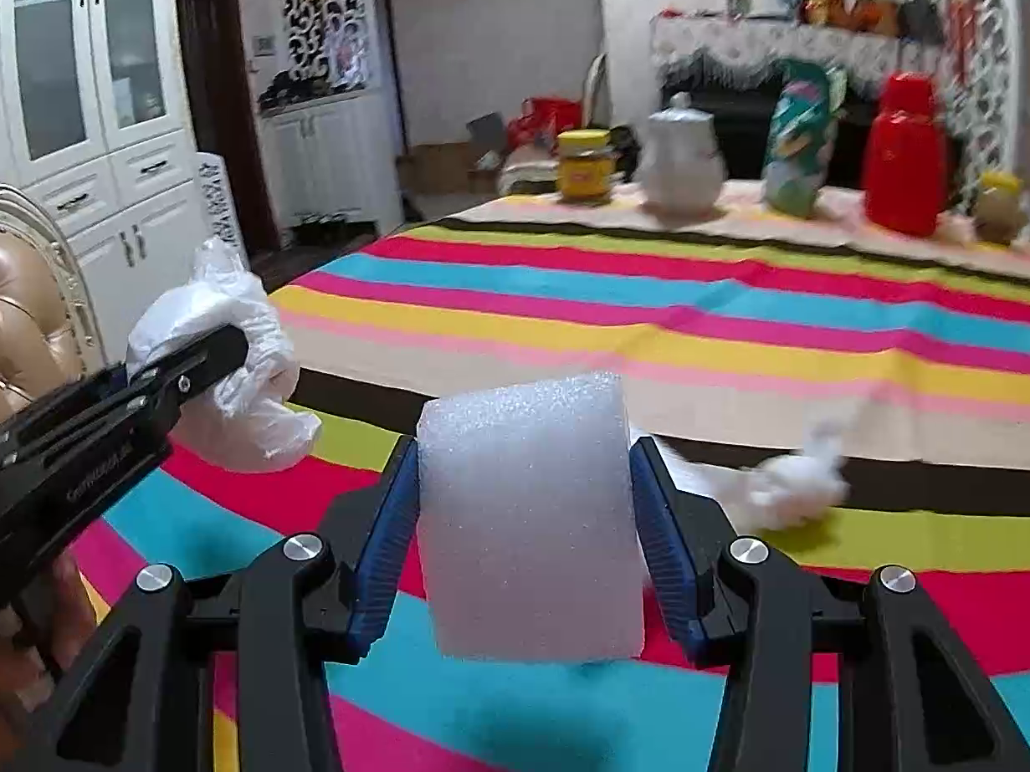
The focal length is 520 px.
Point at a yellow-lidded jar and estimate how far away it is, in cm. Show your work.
Position in the image: (587, 164)
Edge pixels: (558, 167), (615, 165)
Span in the image = sqrt((615 - 558)**2 + (167 - 165)**2) = 57 px
Actual span ~ 9.0 cm
Depth = focal length * actual span / span in the image = 520 * 9.0 / 57 = 82.1 cm
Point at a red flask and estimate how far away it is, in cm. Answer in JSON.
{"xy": [905, 156], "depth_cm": 57.1}
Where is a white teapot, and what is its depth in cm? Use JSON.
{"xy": [681, 156], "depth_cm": 64.8}
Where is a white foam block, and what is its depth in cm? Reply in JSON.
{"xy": [530, 507], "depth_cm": 10.9}
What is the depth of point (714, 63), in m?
2.061
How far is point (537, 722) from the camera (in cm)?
16.3
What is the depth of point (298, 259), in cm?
308.7
